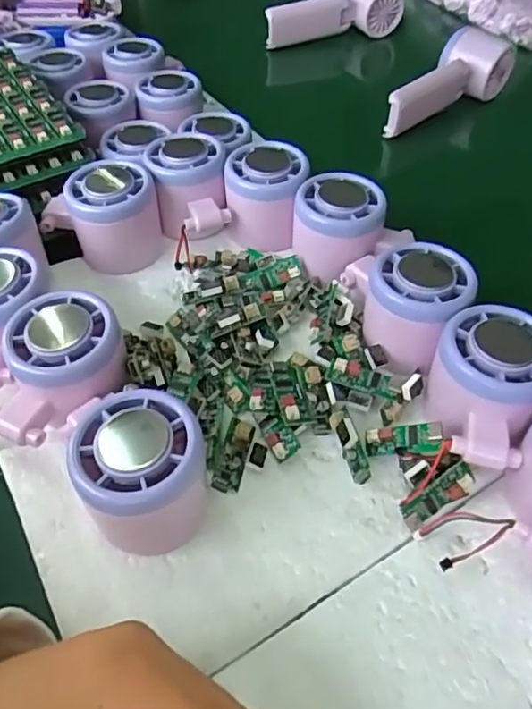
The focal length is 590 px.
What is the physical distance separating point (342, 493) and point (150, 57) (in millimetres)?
418

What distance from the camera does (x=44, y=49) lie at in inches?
20.17

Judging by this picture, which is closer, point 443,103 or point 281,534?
point 281,534

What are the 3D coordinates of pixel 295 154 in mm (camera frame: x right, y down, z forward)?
(19, -131, 378)

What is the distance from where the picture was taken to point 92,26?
54.2cm

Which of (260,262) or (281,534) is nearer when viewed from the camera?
(281,534)

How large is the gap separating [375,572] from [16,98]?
397 mm

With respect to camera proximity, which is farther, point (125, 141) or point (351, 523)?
point (125, 141)

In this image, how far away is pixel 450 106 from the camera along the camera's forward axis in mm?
559

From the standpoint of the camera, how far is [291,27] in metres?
0.622

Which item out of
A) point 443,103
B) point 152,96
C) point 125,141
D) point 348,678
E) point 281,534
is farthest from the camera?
point 443,103

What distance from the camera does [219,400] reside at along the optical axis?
0.316 meters

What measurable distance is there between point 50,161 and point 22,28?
25.8 cm

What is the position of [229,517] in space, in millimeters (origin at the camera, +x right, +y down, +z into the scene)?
(-18, 77, 284)

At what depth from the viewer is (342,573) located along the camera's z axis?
0.889 feet

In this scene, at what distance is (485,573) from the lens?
0.271 m

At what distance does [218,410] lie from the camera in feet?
1.024

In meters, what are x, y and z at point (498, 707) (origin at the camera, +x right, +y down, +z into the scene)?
(0.090, 0.136, 0.238)

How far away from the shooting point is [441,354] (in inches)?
11.66

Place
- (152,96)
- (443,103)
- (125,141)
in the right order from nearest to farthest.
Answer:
(125,141), (152,96), (443,103)

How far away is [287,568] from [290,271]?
0.178 metres

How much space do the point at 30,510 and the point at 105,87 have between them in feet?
1.108

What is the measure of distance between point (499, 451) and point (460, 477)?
0.074 feet
